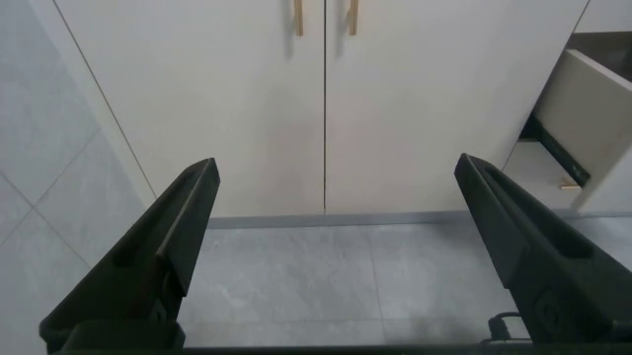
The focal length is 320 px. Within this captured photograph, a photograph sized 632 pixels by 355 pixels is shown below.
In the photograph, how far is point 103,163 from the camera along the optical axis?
0.622 metres

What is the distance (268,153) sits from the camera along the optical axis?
2.279 ft

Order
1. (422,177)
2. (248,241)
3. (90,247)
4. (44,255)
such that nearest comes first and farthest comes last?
(44,255), (90,247), (422,177), (248,241)

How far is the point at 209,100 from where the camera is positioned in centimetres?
59.5

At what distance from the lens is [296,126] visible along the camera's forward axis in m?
0.648

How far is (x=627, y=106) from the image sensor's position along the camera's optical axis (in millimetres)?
458

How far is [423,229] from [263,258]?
474 mm

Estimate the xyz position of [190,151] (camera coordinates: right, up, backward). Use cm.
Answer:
(-26.8, 6.1, -67.8)

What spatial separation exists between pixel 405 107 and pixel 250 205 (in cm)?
44.1

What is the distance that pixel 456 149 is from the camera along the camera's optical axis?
705 millimetres

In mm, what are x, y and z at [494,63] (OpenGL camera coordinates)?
(318, 208, -567)

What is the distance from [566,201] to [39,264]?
3.807 feet

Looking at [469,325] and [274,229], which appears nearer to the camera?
[469,325]

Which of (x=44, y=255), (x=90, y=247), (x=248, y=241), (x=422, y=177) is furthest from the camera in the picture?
(x=248, y=241)

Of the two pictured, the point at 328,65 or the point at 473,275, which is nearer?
the point at 328,65

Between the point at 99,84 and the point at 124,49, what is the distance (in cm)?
9.0

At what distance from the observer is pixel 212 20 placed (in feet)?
1.631

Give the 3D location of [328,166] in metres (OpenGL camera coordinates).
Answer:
(0.027, 0.032, -0.730)

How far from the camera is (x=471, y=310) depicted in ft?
2.600

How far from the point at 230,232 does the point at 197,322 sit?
0.262 metres

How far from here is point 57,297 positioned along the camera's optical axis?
1.645ft

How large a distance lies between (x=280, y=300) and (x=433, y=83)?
617 mm

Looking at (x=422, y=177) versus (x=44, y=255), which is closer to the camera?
(x=44, y=255)
